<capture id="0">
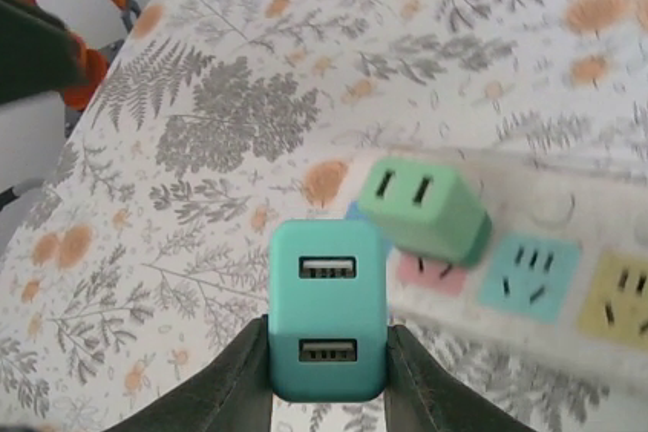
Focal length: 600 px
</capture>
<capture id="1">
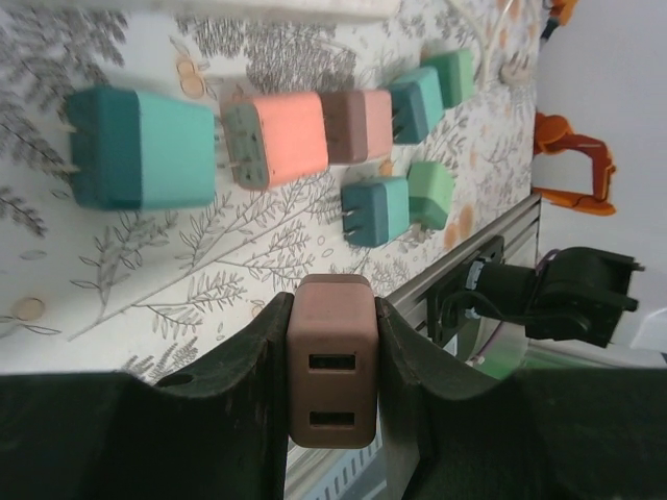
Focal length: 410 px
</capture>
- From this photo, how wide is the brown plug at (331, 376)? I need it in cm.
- 2.5 cm
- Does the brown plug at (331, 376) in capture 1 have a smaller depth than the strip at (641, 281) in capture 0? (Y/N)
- Y
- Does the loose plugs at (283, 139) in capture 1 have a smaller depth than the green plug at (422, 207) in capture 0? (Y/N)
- Y
